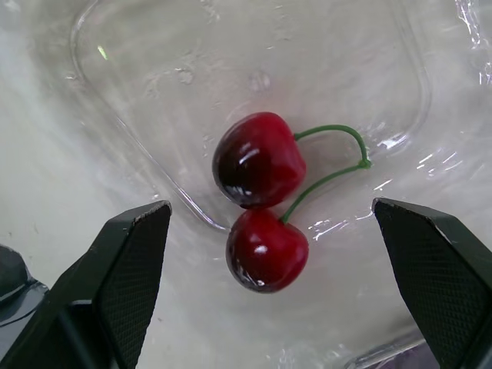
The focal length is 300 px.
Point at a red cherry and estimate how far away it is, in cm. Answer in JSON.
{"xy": [258, 165], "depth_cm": 9.5}
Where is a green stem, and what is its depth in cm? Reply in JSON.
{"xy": [364, 164], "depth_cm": 12.1}
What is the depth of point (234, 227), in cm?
11.5
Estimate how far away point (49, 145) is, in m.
0.11
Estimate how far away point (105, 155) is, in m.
0.12
